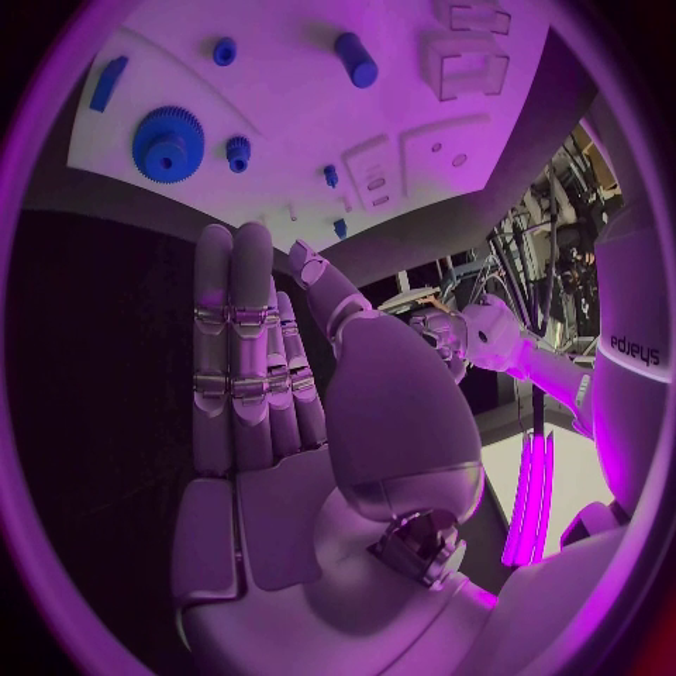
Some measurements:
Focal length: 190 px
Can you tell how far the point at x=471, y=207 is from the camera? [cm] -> 30.3 cm
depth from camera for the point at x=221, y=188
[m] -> 0.158 m
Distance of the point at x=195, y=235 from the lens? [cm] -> 20.9 cm
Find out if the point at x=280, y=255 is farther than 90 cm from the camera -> no
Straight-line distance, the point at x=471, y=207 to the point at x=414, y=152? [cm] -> 24.8 cm
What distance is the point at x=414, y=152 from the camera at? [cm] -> 16.5 cm
